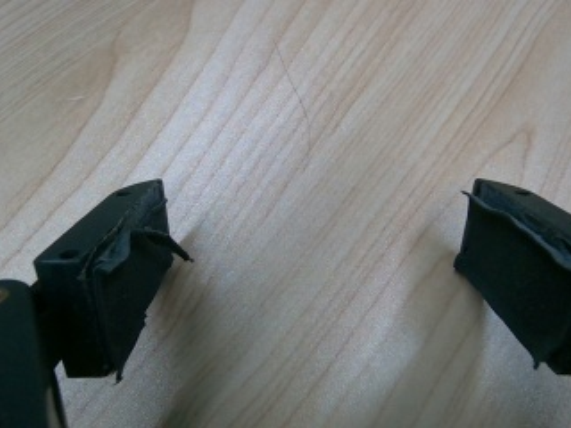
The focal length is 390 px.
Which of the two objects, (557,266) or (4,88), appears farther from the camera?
(4,88)

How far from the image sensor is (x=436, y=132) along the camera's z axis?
118 mm

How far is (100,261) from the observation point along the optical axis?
6.4 cm

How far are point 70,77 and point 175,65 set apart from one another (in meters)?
0.04

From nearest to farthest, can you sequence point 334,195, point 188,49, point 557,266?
point 557,266, point 334,195, point 188,49

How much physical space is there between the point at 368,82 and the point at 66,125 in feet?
0.32

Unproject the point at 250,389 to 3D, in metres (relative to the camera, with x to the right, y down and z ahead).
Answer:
(-0.008, 0.040, 0.088)

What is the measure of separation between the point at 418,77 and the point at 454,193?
43mm

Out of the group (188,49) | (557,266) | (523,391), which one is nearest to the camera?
(557,266)

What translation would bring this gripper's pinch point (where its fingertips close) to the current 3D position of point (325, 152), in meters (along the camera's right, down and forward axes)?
(0.001, -0.020, 0.004)

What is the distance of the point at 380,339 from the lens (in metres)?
0.09

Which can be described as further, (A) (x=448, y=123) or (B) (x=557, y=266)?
(A) (x=448, y=123)

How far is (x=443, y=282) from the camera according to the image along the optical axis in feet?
0.32

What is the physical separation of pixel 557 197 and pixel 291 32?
9.9 centimetres

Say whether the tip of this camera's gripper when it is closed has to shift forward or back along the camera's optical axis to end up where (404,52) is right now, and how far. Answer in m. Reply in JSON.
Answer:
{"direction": "forward", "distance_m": 0.020}

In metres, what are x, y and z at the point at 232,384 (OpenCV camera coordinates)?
(-0.012, 0.039, 0.089)

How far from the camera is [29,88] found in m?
0.13

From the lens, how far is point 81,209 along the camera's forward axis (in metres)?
0.11

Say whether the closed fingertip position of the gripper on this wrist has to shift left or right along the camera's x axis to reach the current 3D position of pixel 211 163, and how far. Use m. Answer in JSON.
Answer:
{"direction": "left", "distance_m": 0.033}

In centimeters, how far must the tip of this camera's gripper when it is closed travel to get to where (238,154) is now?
3.2

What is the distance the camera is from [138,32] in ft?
0.45

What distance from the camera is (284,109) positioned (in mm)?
122

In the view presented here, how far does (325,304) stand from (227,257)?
0.092 ft

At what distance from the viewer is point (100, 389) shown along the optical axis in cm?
8.8

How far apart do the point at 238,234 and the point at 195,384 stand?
3.8 cm

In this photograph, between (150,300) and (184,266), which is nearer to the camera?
(150,300)

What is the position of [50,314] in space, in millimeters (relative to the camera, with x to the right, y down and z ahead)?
(-37, 16, 62)
